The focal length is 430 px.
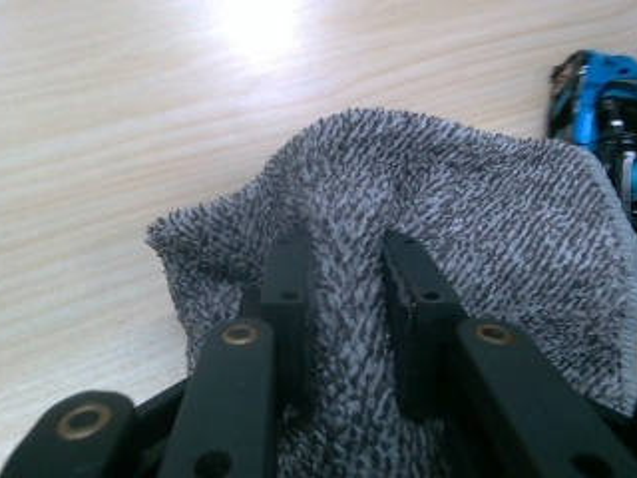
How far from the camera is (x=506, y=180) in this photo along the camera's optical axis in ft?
0.313

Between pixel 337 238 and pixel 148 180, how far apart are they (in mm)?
125

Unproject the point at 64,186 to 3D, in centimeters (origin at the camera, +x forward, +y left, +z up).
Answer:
(17.4, 10.5, 2.2)

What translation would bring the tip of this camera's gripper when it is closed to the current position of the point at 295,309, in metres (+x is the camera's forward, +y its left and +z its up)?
(-0.045, 0.009, -0.004)

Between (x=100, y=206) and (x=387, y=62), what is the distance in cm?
16.4

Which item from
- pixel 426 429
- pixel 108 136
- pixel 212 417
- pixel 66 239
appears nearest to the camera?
pixel 212 417

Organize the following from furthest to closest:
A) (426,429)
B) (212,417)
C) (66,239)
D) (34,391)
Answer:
(66,239), (34,391), (426,429), (212,417)

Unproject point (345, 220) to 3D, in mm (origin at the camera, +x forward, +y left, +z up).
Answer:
(85, -5, 4)

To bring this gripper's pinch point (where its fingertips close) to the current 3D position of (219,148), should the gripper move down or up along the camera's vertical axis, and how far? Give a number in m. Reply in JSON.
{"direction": "up", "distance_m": 0.048}

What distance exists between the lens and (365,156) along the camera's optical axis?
92mm

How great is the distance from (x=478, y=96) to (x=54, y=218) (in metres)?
0.211

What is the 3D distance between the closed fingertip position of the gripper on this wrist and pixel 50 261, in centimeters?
11.4

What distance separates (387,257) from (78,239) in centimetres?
13.3

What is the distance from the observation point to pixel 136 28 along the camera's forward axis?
0.224 metres

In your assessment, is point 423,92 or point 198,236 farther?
point 423,92

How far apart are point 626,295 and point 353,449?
0.063 meters

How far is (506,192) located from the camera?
3.73 inches

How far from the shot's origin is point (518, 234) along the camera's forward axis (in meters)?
0.092

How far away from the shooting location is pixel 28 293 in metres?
0.151

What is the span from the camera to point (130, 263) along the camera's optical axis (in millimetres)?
161

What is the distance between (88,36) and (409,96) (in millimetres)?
168

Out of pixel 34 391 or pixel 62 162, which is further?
pixel 62 162

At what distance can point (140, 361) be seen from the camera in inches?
5.72

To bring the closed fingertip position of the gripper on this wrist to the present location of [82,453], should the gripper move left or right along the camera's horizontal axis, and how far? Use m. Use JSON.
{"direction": "left", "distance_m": 0.033}

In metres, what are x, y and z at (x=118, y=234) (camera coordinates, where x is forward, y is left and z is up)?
(0.167, 0.079, 0.002)

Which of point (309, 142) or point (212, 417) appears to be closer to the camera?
point (212, 417)

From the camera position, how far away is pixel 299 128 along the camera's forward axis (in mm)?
205
